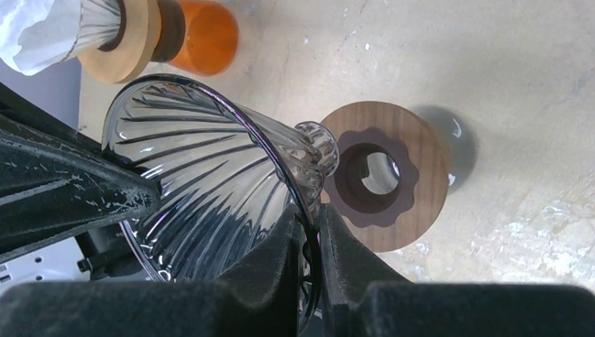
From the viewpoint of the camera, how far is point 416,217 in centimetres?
24.4

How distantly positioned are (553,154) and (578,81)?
60 millimetres

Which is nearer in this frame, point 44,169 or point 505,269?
point 44,169

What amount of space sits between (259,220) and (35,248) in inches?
3.57

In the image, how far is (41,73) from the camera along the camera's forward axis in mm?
638

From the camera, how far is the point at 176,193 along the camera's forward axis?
7.17 inches

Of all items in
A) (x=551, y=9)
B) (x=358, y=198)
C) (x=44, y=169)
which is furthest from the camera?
(x=551, y=9)

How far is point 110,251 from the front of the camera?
436 millimetres

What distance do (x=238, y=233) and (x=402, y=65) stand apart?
0.879 feet

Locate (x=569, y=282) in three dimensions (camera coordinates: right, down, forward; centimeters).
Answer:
(23.1, 9.7, 32.4)

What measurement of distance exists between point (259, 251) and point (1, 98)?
127 mm

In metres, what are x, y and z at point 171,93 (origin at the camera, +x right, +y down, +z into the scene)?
(-0.048, -0.029, 0.156)

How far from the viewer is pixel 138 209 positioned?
0.175m

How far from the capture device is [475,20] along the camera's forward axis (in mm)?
340

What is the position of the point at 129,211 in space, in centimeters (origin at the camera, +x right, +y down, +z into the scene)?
(-7.2, 1.9, 17.4)

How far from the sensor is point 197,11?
1.431 ft

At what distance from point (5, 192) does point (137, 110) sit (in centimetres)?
5.7

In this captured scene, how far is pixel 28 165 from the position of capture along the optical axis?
0.500ft

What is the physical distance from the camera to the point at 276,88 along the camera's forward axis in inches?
18.03

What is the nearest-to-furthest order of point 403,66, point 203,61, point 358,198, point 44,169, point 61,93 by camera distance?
point 44,169 < point 358,198 < point 403,66 < point 203,61 < point 61,93

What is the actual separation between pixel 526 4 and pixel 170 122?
307 millimetres

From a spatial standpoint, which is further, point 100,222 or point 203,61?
point 203,61

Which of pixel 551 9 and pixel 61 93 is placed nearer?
pixel 551 9
